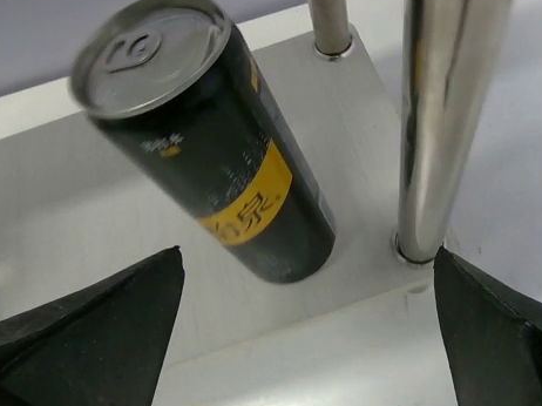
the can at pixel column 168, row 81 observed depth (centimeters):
13
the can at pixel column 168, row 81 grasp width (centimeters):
5
